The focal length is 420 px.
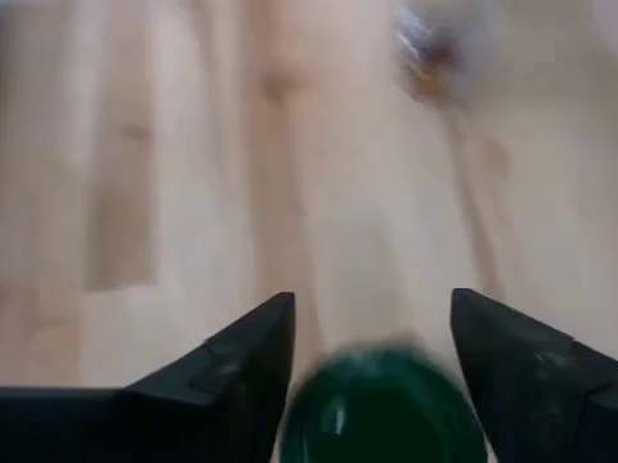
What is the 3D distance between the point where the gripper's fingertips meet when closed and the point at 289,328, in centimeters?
2.6

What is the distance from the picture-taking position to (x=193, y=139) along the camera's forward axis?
0.256 metres

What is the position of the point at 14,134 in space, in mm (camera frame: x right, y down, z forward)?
(-198, -65, 289)

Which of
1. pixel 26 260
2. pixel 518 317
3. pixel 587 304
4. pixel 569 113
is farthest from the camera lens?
pixel 26 260

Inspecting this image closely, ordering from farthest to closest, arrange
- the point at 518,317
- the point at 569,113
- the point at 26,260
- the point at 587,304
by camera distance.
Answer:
the point at 26,260 → the point at 569,113 → the point at 587,304 → the point at 518,317

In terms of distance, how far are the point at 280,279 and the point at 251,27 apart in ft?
0.554

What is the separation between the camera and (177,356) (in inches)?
8.53

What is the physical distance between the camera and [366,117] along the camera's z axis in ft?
0.770

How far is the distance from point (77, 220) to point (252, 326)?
0.711ft

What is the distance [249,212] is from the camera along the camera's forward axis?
0.763ft

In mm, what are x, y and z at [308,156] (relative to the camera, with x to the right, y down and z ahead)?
(0, -42, 235)

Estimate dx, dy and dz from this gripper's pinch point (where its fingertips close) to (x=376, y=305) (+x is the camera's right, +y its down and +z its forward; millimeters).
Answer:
(17, 16, 93)

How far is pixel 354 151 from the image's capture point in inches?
9.04

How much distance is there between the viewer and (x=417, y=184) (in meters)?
0.216

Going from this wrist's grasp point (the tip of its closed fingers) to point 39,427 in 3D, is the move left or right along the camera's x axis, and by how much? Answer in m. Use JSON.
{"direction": "left", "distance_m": 0.039}

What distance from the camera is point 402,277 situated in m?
0.203

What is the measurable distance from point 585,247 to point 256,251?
0.162 meters

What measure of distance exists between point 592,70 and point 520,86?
38mm

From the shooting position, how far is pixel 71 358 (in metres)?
0.229

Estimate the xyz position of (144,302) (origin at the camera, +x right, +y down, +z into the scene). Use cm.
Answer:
(-8.9, 3.9, 23.0)

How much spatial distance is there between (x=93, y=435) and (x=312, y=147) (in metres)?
0.211

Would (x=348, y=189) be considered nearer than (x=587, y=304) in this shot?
No

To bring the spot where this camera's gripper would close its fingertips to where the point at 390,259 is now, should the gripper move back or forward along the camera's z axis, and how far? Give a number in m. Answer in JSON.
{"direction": "forward", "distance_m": 0.099}

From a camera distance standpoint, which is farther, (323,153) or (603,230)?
(323,153)

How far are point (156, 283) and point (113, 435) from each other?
207 mm

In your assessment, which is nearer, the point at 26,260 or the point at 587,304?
the point at 587,304

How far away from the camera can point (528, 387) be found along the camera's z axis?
2.70 inches
